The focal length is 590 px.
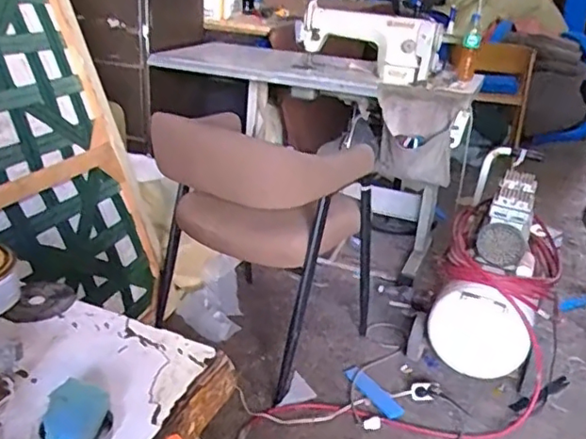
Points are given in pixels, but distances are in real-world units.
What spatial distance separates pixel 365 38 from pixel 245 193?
756 millimetres

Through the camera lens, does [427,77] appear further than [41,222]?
Yes

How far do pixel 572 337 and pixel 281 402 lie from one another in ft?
3.454

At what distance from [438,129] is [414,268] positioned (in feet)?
1.914

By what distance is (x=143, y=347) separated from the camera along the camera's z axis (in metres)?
0.586

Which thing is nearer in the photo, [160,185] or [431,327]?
[431,327]

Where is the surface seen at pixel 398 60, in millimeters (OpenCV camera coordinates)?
(380, -574, 2140)

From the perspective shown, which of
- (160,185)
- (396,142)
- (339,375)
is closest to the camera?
(339,375)

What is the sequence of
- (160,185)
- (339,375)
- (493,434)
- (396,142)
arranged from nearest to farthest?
1. (493,434)
2. (339,375)
3. (396,142)
4. (160,185)

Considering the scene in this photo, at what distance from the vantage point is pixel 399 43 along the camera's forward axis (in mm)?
2109

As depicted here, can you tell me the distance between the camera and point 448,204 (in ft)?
7.967

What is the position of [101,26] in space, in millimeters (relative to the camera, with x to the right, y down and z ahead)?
(-804, -808, 2484)

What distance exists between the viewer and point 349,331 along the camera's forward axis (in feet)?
6.658

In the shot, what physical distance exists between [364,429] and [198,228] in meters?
0.727

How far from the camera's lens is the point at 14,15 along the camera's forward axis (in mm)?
1681

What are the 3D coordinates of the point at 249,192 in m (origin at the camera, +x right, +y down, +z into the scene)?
(-0.154, -0.095, 2.085)

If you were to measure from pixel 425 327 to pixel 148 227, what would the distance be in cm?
98.7

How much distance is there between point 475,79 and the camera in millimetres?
2220

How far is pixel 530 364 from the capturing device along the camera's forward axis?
5.515ft

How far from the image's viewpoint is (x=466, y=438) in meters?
1.554

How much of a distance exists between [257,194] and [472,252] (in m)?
0.766

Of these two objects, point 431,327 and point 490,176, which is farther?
point 490,176

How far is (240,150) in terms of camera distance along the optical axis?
1.945 meters
